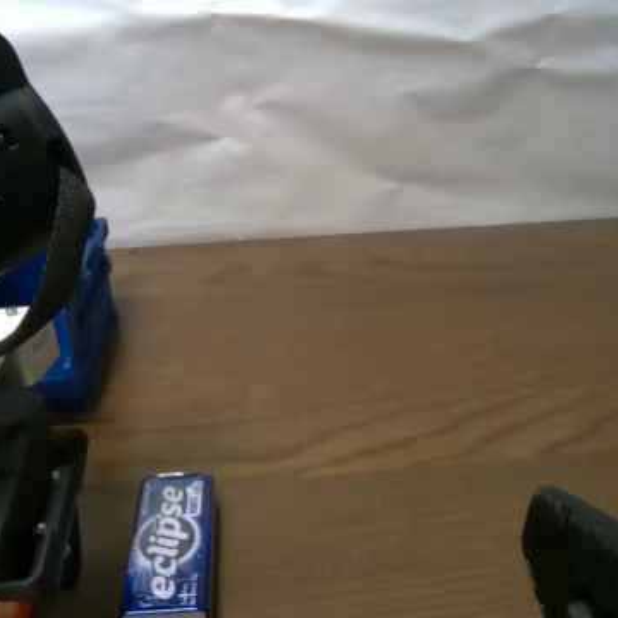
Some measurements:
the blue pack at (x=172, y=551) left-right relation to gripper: left
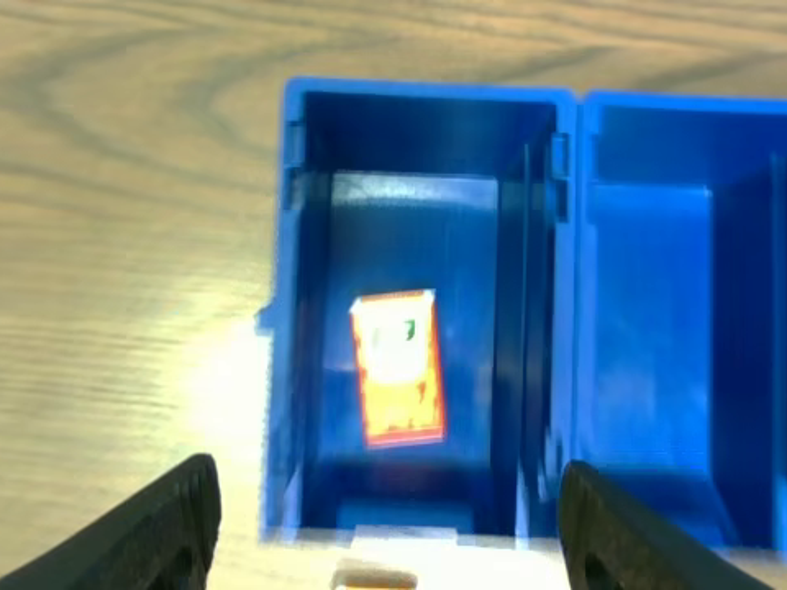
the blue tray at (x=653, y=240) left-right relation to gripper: right
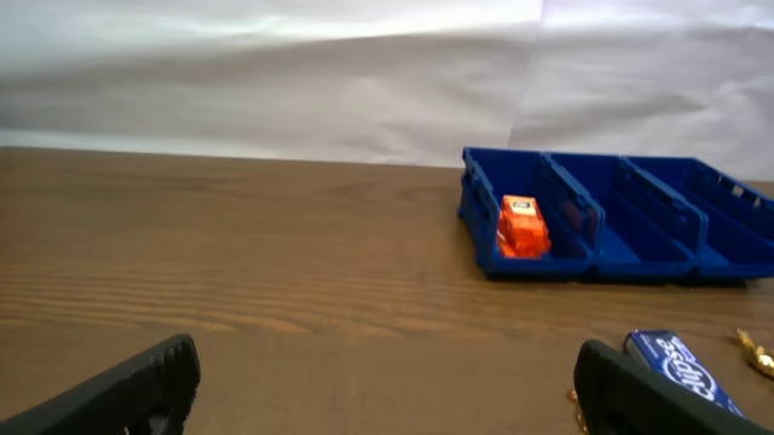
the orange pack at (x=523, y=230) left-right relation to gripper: right
